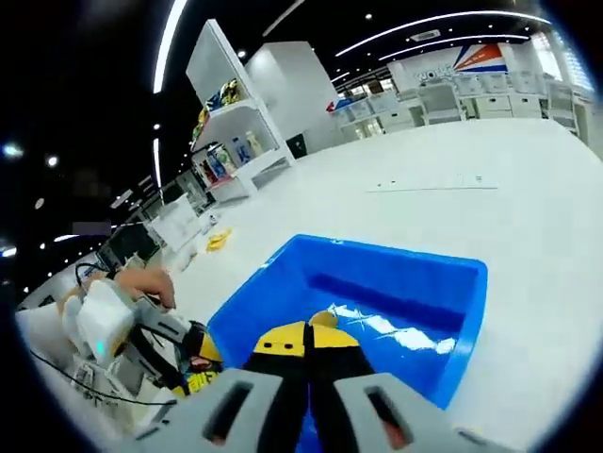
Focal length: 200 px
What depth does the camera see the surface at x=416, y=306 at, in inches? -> 6.5 inches
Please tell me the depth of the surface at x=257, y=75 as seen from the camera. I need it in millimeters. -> 2337 millimeters
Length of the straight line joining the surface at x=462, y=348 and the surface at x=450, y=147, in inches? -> 21.9 inches
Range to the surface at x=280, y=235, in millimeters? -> 467 millimeters
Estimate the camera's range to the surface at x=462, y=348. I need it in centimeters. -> 6.8 centimeters
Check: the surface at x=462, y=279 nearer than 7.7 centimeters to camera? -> no
